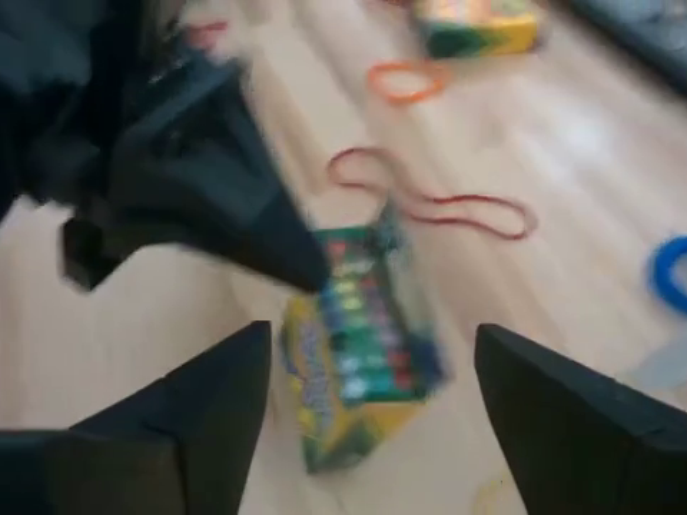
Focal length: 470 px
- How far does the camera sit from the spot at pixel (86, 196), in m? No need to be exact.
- 0.15 m, roughly.
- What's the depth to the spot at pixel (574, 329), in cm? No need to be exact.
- Depth: 26 cm.
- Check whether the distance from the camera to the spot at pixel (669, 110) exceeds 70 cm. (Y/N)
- N.
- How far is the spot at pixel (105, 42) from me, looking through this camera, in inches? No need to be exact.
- Close to 5 in.
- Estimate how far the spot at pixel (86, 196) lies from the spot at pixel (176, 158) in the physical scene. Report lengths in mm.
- 36 mm or so.
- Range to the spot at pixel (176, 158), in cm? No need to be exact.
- I'd say 14 cm.
